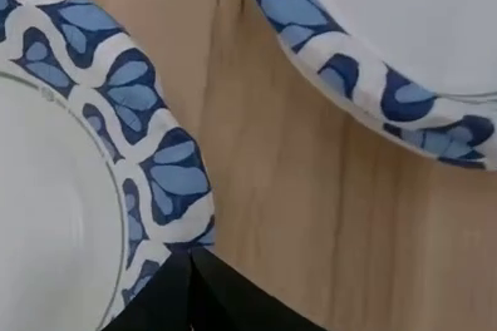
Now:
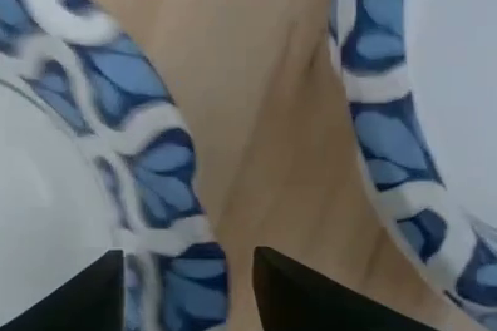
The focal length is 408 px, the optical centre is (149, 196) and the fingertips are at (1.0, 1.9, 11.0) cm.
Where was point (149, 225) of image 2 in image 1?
[133, 141]
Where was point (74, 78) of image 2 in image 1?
[50, 35]
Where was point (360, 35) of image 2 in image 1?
out of view
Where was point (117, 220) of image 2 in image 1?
[112, 158]
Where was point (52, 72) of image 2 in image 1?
[33, 41]
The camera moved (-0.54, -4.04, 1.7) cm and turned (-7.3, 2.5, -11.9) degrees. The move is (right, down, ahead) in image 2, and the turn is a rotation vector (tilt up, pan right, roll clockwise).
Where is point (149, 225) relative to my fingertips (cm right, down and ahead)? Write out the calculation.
Match in image 1: (133, 141)
Lens distortion: small
Without the rotation = (133, 141) rotated by (7.3, -2.5, 11.9) degrees = (132, 83)
Shift in y = 83 - 225 = -142 px
Pixels from centre = 83 - 196 = -113 px
Depth = (focal length * move down - pixels from centre * move ahead) / shift = (408 * (-4.04) - (-113) * 1.7) / (-142) = (-1648.32 - (-192.1)) / (-142) = -1456.22 / (-142) = 10.3 cm
Right of the camera = (x - centre x) * depth / focal length = (149 - 149) * 10.3 / 408 = 0.0 cm
Down from the camera = (y - centre y) * depth / focal length = (225 - 196) * 10.3 / 408 = 0.7 cm
From the fingertips = (right, down, depth) - fingertips = (0.0, 0.7, 10.3) - (1.0, 1.9, 11.0) = (-1.0, -1.2, -0.7) cm
Between the fingers? maybe
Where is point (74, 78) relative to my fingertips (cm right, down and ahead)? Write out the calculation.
Match in image 1: (50, 35)
Lens distortion: small
Without the rotation = (50, 35) rotated by (7.3, -2.5, 11.9) degrees = (68, -51)
Shift in y = -51 - 78 = -129 px
Pixels from centre = -51 - 196 = -247 px
Depth = (focal length * move down - pixels from centre * move ahead) / shift = (408 * (-4.04) - (-247) * 1.7) / (-129) = (-1648.32 - (-419.9)) / (-129) = -1228.42 / (-129) = 9.5 cm
Right of the camera = (x - centre x) * depth / focal length = (74 - 149) * 9.5 / 408 = -1.7 cm
Down from the camera = (y - centre y) * depth / focal length = (78 - 196) * 9.5 / 408 = -2.7 cm
From the fingertips = (right, down, depth) - fingertips = (-1.7, -2.7, 9.5) - (1.0, 1.9, 11.0) = (-2.7, -4.6, -1.5) cm
Between the fingers? no
